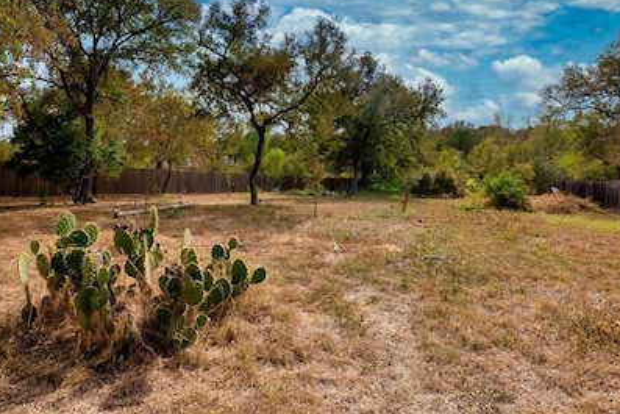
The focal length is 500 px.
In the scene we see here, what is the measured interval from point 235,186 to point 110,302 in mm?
25359

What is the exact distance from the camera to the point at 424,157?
27.5 meters

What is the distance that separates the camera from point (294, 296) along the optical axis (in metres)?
5.30

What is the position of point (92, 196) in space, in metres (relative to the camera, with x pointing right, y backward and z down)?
(-7.34, -17.48, -0.43)

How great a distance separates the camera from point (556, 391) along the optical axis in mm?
3334

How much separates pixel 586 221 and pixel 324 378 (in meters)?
13.7

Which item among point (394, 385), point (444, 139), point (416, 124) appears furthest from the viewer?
point (444, 139)

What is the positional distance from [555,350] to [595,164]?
80.1 ft

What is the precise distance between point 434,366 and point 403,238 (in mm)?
5863

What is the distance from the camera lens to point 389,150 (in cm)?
2586

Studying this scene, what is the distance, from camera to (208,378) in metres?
3.41

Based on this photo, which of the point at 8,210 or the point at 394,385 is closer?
the point at 394,385

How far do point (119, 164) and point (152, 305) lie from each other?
41.5 ft

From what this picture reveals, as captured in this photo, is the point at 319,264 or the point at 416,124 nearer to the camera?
the point at 319,264

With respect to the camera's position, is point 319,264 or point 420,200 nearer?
point 319,264

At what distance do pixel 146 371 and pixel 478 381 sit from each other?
2.22 metres

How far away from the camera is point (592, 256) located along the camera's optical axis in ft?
26.3

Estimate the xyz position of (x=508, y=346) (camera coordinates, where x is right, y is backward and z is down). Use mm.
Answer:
(1603, -4088, 1108)

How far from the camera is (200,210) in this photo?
14.6 metres

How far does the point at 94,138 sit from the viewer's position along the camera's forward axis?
14867 mm

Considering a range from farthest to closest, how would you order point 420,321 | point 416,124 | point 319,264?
point 416,124 > point 319,264 > point 420,321

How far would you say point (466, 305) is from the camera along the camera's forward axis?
5146 millimetres

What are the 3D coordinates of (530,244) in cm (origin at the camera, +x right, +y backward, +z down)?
(408, -918, 68)
